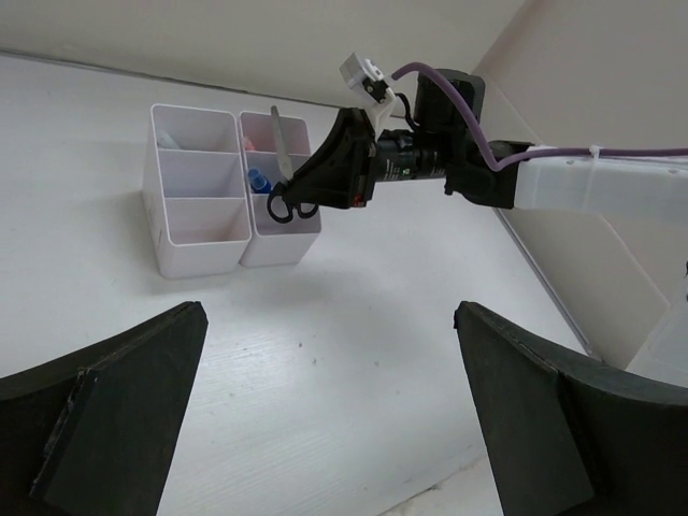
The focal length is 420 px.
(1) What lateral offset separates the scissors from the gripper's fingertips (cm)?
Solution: 6.9 centimeters to the left.
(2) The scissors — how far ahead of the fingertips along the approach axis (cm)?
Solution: 33.2 centimeters.
